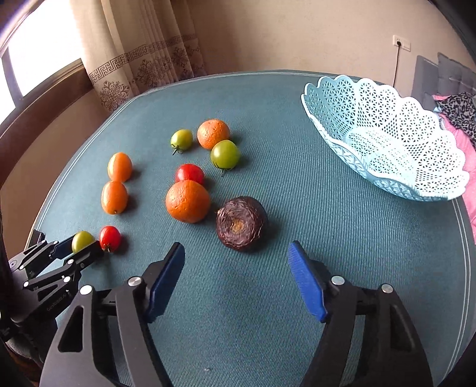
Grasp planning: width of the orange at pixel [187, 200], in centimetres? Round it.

4cm.

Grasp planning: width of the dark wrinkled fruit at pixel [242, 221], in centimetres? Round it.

4cm.

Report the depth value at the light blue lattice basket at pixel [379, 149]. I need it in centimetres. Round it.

17cm.

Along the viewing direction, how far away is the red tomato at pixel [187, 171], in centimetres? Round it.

17cm.

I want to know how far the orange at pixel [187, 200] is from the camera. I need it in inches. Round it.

5in.

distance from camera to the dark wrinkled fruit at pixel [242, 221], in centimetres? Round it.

13cm.

